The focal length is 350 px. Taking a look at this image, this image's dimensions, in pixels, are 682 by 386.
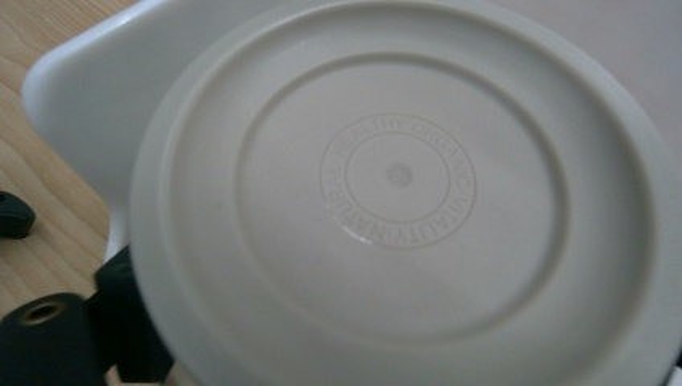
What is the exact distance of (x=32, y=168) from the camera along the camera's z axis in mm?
159

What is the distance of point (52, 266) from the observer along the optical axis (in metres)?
0.138

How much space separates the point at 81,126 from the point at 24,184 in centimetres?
12.5

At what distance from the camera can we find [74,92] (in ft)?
0.212

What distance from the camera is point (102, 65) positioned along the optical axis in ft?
0.219

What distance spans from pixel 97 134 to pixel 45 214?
10.9 cm

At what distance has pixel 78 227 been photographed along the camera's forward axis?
145 millimetres

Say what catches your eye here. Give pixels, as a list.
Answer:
- round white lid (401, 209)

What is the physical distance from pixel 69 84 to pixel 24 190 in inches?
5.07

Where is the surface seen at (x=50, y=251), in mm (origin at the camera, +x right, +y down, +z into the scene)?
(-117, 24, 140)

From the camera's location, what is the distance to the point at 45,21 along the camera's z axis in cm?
20.8

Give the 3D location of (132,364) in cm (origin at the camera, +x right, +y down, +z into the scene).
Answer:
(-3.8, 3.2, 6.4)

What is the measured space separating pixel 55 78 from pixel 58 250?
11.1 centimetres

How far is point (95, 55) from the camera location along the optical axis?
2.56 inches

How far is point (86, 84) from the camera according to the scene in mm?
66
